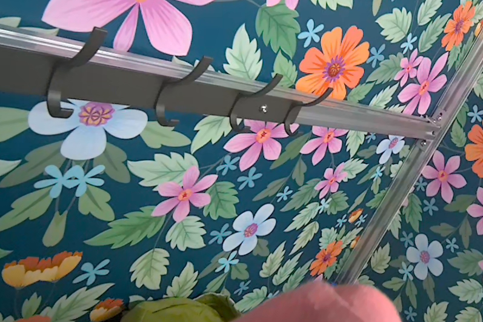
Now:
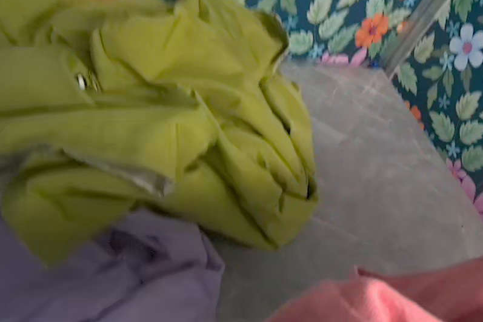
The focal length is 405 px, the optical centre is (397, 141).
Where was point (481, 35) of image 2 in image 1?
[436, 244]
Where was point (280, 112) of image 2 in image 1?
out of view
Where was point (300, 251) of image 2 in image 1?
out of view
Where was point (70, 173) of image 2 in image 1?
out of view
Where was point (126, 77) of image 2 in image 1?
out of view
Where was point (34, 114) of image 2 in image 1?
out of view
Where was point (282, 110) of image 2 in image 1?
out of view
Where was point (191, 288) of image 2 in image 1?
out of view
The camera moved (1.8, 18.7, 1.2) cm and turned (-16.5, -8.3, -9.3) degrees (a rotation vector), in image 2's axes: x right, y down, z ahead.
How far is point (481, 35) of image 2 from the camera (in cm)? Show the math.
Match in image 1: (436, 244)
Lens distortion: small, but non-square pixels can throw off triangulation
Estimated depth: about 86.3 cm
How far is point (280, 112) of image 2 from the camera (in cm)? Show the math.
Match in image 1: out of view, so can't triangulate
Estimated depth: about 51.4 cm
